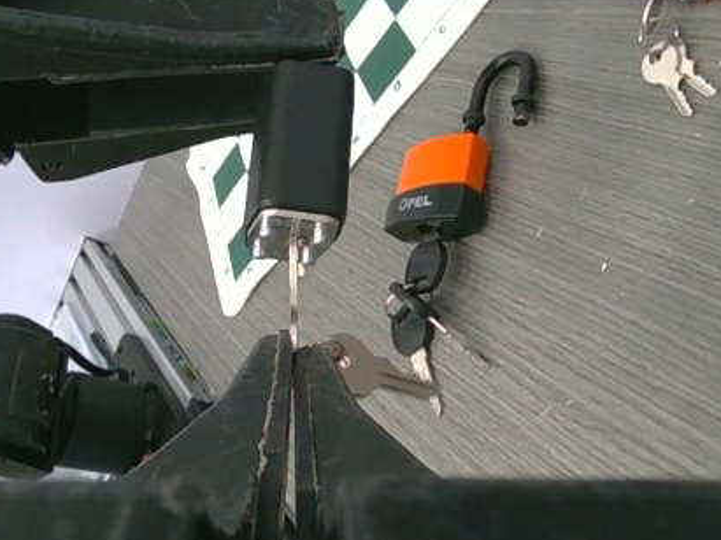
Question: Find the depth of the black padlock at pixel <297, 158>. Tell me briefly.
Answer: The depth is 5.6 inches.

Question: Between the black padlock at pixel <297, 158> and the spot at pixel <311, 314>, what's the distance? Tell me briefly.
Answer: My estimate is 10.8 inches.

Question: Compare the spot at pixel <100, 300> with the spot at pixel <406, 244>: which one is closer to the camera? Tell me briefly.
Answer: Should be the spot at pixel <406, 244>.

Question: Compute the norm of the vector from the spot at pixel <406, 267> to the spot at pixel <406, 244>. Tell me briefly.
Answer: Around 1.3 inches, point to point.

Question: How far would I have to move to get from the spot at pixel <406, 114> to the spot at pixel <663, 398> in a straight line? Tell me briefly.
Answer: That's roughly 8.1 inches.

Question: Please tell me the depth of the spot at pixel <311, 314> as seen from the camera. Tell me briefly.
Answer: I'd estimate 16.3 inches.

Question: Which of the spot at pixel <406, 114> and the spot at pixel <406, 267> is at the front, depth-wise? Tell me briefly.
Answer: the spot at pixel <406, 267>

Question: Out of the spot at pixel <516, 416> and the spot at pixel <663, 398>, which one is the farther away? Tell me briefly.
Answer: It would be the spot at pixel <516, 416>.

